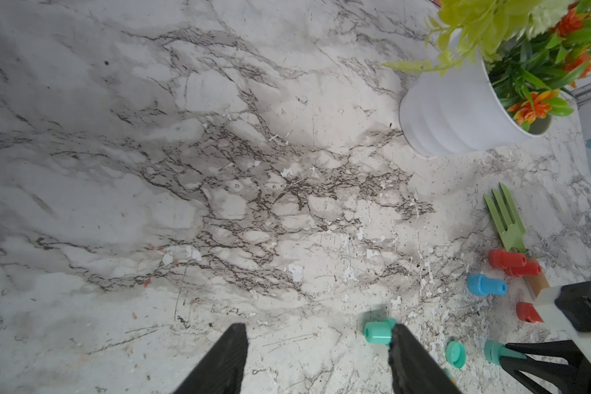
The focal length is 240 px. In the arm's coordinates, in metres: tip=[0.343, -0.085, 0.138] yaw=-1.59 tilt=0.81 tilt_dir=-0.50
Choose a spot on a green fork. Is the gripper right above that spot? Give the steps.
Green fork: at (506, 219)
Going straight down, the gripper lands at: (250, 292)
Error right in the image ≈ 0.391 m
Error up in the image ≈ 0.082 m
Image right, in the arm's axes = (cos(yaw), sin(yaw)) = (cos(-1.59), sin(-1.59)) = (-0.019, -1.000)
Image up, in the arm's axes = (-sin(yaw), cos(yaw)) = (1.000, -0.019)
Move = error right * image right + error up * image up = 0.391 * (-0.019, -1.000) + 0.082 * (1.000, -0.019) = (0.075, -0.393) m
New position = tip + move = (0.343, -0.085) + (0.075, -0.393) = (0.418, -0.478) m
Length of the move = sqrt(0.075^2 + (-0.393)^2) = 0.400 m
Lined up (within 0.02 m)? 0.400 >= 0.02, so no
